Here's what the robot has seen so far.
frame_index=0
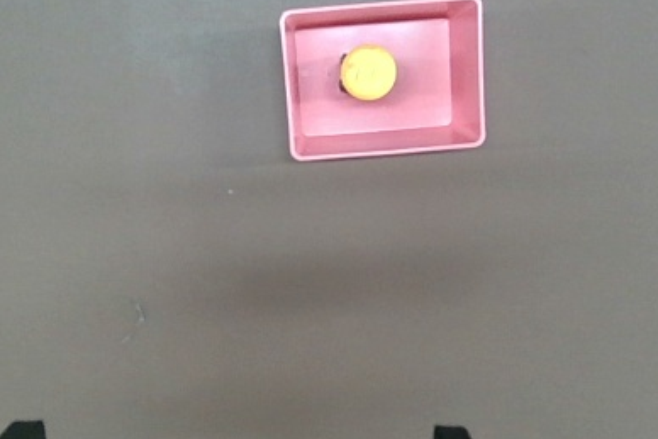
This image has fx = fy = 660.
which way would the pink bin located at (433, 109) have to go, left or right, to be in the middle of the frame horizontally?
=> left
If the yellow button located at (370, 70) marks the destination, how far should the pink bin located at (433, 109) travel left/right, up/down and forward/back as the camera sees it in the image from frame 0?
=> 6.3 centimeters left, 1.4 centimeters up and 8.9 centimeters back
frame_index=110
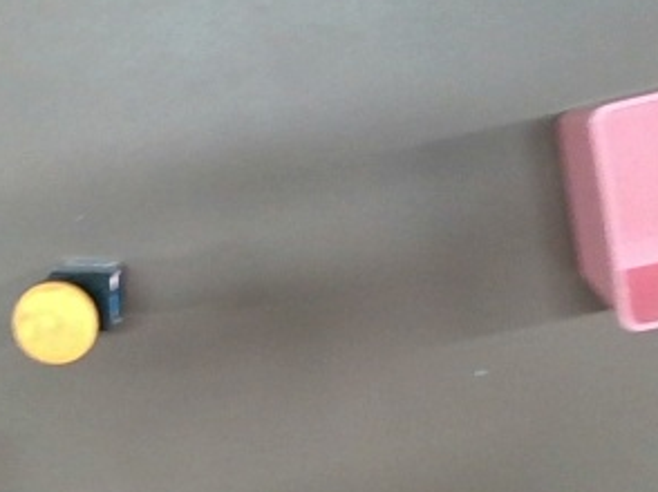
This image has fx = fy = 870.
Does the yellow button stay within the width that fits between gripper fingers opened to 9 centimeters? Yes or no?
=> yes
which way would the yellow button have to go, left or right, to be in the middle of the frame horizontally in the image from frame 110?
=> right
